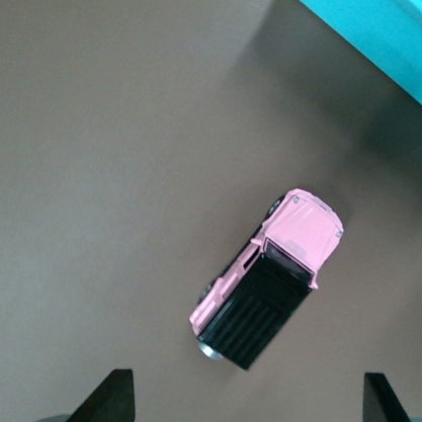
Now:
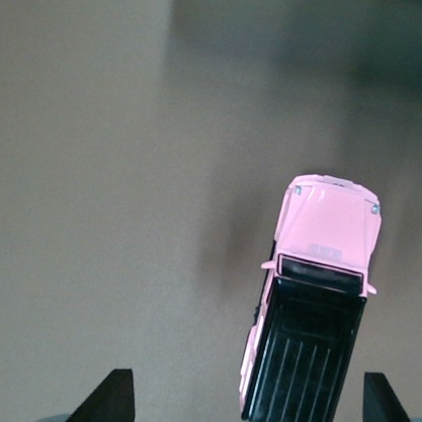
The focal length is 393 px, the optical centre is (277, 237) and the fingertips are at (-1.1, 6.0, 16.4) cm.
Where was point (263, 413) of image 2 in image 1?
[213, 339]
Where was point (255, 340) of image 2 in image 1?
[222, 287]
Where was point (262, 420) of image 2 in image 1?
[210, 343]
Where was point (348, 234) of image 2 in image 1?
[315, 243]
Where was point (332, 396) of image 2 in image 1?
[264, 344]
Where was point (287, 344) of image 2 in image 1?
[250, 299]
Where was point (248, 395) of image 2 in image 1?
[207, 322]
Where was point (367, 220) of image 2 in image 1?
[331, 239]
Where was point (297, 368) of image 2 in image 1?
[249, 317]
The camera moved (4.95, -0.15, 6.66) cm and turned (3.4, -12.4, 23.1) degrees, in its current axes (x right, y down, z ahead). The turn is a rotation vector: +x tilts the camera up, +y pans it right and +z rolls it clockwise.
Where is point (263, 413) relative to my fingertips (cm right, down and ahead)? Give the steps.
In image 1: (213, 339)
Lens distortion: small
Without the rotation = (213, 339) rotated by (-3.4, 12.4, -23.1) degrees = (347, 364)
Parallax in x = 347 - 263 = 84 px
Pixels from centre = 347 - 277 = 70 px
Depth = (focal length * move right - pixels from centre * move ahead) / parallax = (393 * 4.95 - 70 * 6.66) / 84 = (1945.35 - 466.2) / 84 = 1479.15 / 84 = 17.6 cm
Right of the camera = (x - centre x) * depth / focal length = (263 - 277) * 17.6 / 393 = -0.6 cm
Down from the camera = (y - centre y) * depth / focal length = (413 - 237) * 17.6 / 393 = 7.9 cm
Offset = (right, down, depth) - fingertips = (-0.6, 7.9, 17.6) - (-1.1, 6.0, 16.4) = (0.5, 1.9, 1.2) cm
Would the fingertips close on that exact spot? no
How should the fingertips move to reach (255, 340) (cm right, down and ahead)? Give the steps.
In image 1: (222, 287)
Lens distortion: small
Without the rotation = (222, 287) rotated by (-3.4, 12.4, -23.1) degrees = (334, 311)
Parallax in x = 334 - 255 = 79 px
Pixels from centre = 334 - 277 = 57 px
Depth = (focal length * move right - pixels from centre * move ahead) / parallax = (393 * 4.95 - 57 * 6.66) / 79 = (1945.35 - 379.62) / 79 = 1565.73 / 79 = 19.8 cm
Right of the camera = (x - centre x) * depth / focal length = (255 - 277) * 19.8 / 393 = -1.1 cm
Down from the camera = (y - centre y) * depth / focal length = (340 - 237) * 19.8 / 393 = 5.2 cm
Offset = (right, down, depth) - fingertips = (-1.1, 5.2, 19.8) - (-1.1, 6.0, 16.4) = (0.0, -0.8, 3.4) cm
Would the fingertips close on that exact spot? no
